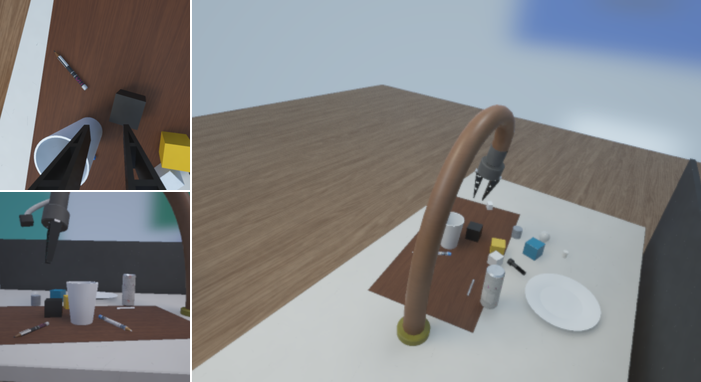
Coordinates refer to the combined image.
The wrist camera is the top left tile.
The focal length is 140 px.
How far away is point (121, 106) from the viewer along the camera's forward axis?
9.11 inches

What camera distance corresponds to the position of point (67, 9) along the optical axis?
0.28 meters

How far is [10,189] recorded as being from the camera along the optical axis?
44.2 cm

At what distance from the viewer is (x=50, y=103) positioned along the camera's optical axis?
340mm

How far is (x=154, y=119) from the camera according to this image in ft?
0.87

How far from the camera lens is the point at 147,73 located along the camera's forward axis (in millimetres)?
255

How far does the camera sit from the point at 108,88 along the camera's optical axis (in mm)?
287

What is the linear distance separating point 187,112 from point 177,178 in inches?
4.84

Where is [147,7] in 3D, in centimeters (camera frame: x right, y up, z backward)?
(9.4, 15.5, -23.5)

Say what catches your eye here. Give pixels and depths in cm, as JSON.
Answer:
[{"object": "block", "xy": [176, 151], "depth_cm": 21.8}, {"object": "pencil", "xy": [71, 71], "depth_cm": 29.8}, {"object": "cube", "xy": [128, 109], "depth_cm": 22.8}, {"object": "cup", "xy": [57, 144], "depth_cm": 27.1}]

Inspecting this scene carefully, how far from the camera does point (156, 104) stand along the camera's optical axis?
10.21 inches

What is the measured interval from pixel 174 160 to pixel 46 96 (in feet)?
0.96

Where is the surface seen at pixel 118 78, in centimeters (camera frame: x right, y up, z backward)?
(4.9, 3.3, -27.6)

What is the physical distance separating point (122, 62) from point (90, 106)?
0.380 feet
